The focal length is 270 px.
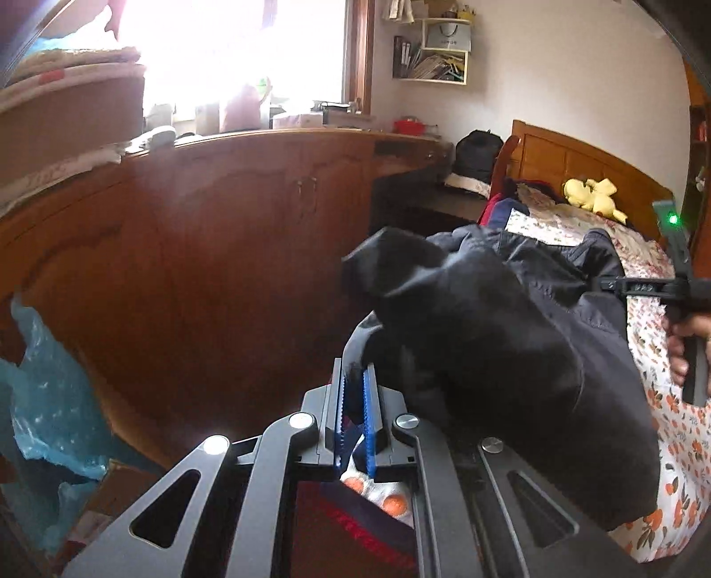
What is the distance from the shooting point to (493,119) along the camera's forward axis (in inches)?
59.18

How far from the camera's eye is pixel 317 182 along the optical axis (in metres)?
0.708

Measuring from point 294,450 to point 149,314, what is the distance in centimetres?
48.6

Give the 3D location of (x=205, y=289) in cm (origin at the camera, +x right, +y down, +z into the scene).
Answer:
(-30.4, -1.9, 50.0)

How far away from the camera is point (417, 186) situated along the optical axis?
1.345m

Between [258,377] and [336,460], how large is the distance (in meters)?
0.725

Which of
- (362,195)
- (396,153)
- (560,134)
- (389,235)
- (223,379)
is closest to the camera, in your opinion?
(389,235)

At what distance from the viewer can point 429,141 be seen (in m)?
1.362

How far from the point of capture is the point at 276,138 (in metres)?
0.523

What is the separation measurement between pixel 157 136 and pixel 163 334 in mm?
364

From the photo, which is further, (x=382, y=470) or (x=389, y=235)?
(x=389, y=235)

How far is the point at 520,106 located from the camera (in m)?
1.332

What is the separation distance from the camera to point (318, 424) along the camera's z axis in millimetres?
77

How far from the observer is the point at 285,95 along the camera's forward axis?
3.388ft

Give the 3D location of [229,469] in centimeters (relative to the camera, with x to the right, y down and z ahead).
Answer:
(-3.3, 4.5, 5.6)

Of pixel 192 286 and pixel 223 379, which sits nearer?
pixel 192 286

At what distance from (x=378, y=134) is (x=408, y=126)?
3.068 feet
